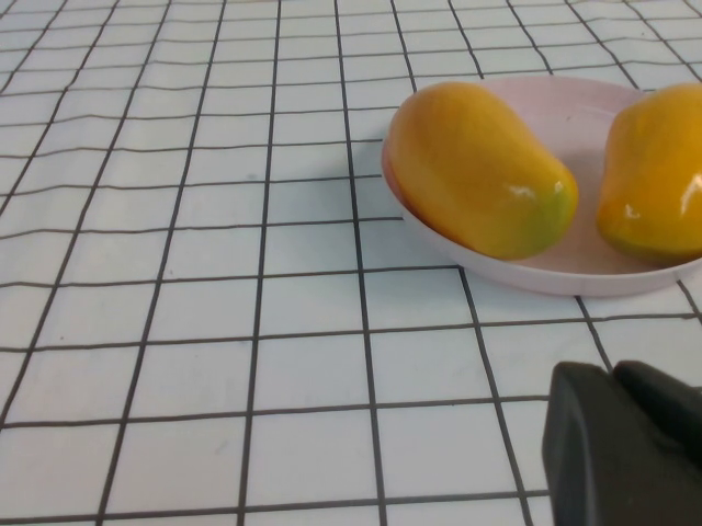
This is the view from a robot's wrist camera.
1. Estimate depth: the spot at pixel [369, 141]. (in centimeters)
39.9
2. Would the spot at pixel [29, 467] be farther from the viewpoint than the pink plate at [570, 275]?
nope
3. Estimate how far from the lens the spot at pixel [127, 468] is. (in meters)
0.243
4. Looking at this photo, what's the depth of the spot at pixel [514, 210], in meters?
0.275
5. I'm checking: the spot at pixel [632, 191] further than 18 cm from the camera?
yep
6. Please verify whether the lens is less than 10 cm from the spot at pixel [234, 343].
nope
